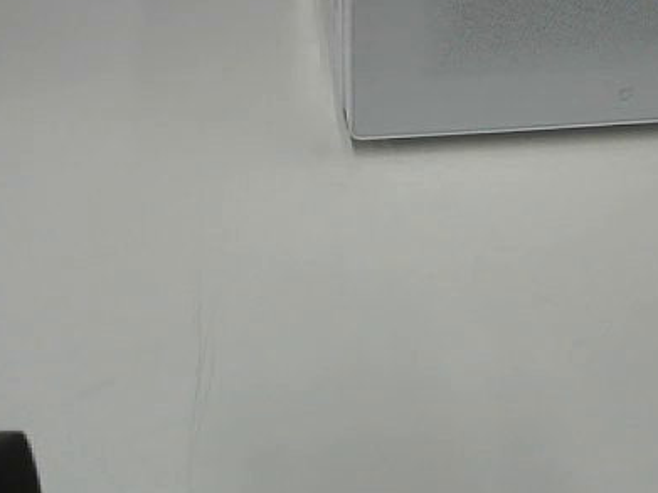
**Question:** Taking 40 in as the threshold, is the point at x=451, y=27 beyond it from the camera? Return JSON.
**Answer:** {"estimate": false}

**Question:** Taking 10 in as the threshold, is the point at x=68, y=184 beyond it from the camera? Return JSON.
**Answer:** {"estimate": true}

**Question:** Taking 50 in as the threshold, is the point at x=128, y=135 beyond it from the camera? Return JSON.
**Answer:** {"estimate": false}

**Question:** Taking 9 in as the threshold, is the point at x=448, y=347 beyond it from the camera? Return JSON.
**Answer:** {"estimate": true}

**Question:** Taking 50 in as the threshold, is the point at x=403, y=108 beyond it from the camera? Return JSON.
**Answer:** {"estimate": false}

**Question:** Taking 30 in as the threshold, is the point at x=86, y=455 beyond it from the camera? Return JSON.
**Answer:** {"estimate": false}

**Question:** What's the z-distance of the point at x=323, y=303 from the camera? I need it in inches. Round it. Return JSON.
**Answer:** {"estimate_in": 18}

